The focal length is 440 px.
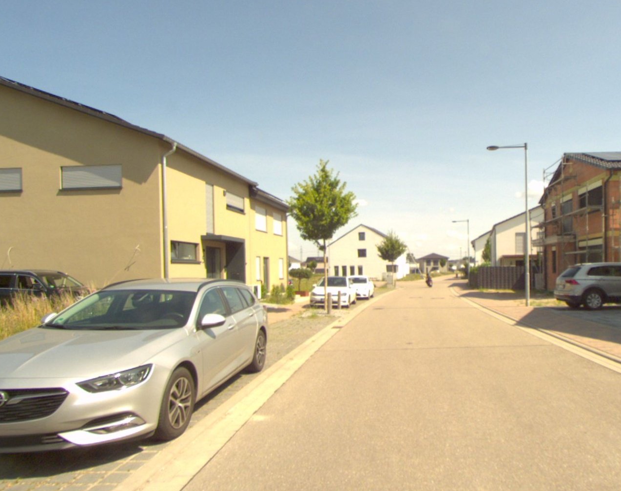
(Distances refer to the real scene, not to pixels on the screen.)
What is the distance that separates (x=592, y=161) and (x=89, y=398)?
76.4 feet

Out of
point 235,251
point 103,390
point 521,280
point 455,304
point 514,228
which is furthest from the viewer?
point 514,228

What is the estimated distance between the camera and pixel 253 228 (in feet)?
83.1

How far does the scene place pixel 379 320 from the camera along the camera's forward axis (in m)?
15.5

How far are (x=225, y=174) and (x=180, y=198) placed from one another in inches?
175

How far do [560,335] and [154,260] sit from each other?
528 inches

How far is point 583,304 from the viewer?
1372 cm

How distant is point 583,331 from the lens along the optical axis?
988 cm

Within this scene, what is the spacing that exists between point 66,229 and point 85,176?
6.54ft

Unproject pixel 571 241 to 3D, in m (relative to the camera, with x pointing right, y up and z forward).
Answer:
(14.23, 0.24, 22.11)

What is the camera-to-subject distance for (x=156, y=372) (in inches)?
167

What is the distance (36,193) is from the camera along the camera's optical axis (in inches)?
706

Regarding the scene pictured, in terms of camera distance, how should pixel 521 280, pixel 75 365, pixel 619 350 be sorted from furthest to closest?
pixel 521 280
pixel 619 350
pixel 75 365

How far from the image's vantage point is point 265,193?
27008mm

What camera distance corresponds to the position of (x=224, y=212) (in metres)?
21.9

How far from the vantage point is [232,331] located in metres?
6.16

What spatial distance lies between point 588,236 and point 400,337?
15368mm

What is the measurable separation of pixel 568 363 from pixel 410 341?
12.8ft

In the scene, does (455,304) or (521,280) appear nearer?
(455,304)

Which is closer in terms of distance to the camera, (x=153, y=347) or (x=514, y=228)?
(x=153, y=347)

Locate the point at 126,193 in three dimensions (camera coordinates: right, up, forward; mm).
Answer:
(-6171, 1735, 17089)

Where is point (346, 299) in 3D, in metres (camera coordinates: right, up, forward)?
(1.79, -2.42, 19.66)

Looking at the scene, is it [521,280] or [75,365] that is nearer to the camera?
[75,365]
